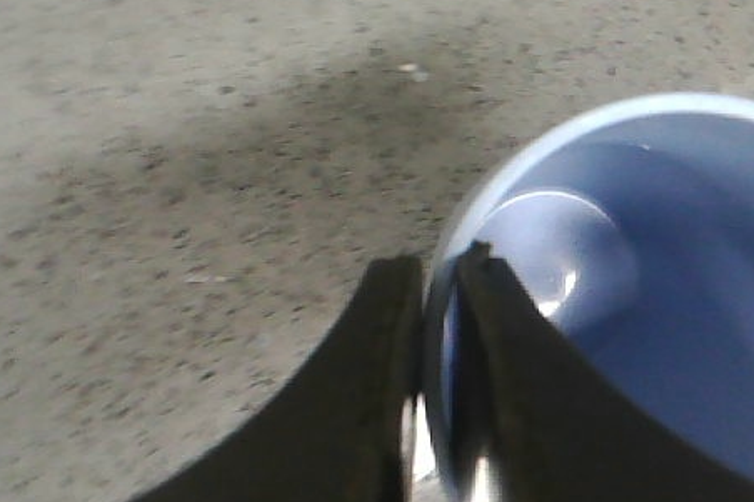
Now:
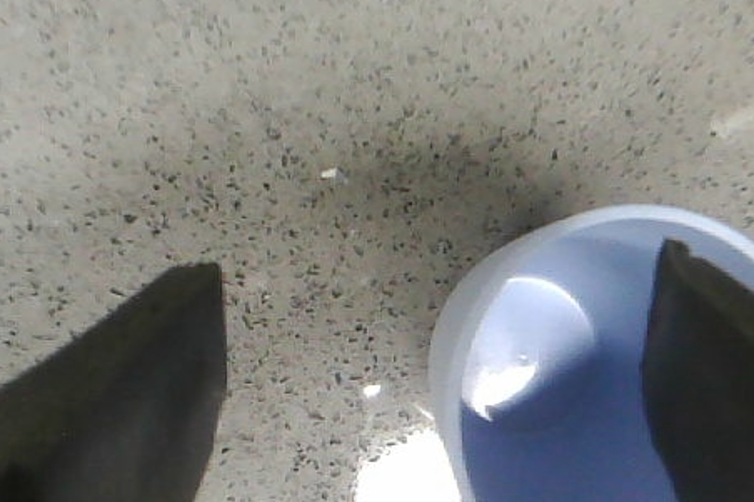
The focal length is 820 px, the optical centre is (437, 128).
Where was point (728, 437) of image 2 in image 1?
on the gripper
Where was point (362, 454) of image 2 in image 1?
hidden
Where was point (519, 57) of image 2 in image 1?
out of view
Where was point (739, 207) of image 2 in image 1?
out of view
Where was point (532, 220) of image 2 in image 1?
hidden
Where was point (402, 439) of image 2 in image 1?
hidden
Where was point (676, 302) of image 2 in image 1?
on the gripper
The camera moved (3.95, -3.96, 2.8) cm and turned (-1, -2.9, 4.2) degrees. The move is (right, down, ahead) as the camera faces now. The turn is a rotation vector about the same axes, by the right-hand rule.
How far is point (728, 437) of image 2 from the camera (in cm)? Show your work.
Same point in image 1: it moves with the camera, so can't triangulate
Estimated depth ~ 9.2 cm
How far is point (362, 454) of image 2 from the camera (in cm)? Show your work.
Same point in image 1: hidden, so can't triangulate
Estimated depth ~ 24.1 cm
